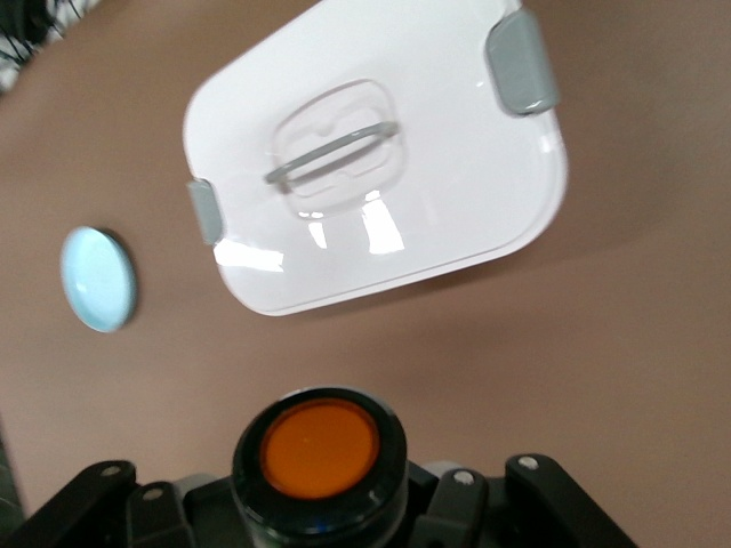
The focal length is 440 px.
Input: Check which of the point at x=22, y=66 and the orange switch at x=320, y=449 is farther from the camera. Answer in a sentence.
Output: Between the orange switch at x=320, y=449 and the point at x=22, y=66, the one that lies farther from the camera is the point at x=22, y=66.
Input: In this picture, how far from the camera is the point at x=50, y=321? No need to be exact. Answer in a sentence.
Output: Relative to the camera, the point at x=50, y=321 sits at a depth of 904 millimetres.
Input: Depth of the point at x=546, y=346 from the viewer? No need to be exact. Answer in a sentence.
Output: The range from the camera to the point at x=546, y=346 is 459 millimetres.
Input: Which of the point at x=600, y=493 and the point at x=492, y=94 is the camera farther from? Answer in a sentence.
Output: Between the point at x=600, y=493 and the point at x=492, y=94, the more distant from the lens is the point at x=600, y=493.
